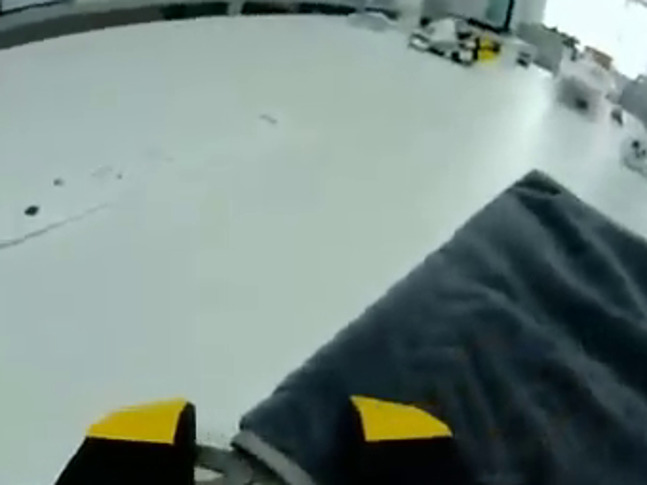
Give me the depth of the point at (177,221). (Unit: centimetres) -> 22.5 centimetres
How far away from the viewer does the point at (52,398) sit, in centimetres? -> 12.3 centimetres
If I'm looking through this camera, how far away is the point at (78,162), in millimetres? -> 254 millimetres
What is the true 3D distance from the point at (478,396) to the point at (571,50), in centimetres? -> 391.1 centimetres
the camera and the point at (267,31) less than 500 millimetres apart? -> no
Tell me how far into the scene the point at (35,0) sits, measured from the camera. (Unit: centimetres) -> 134.6 centimetres
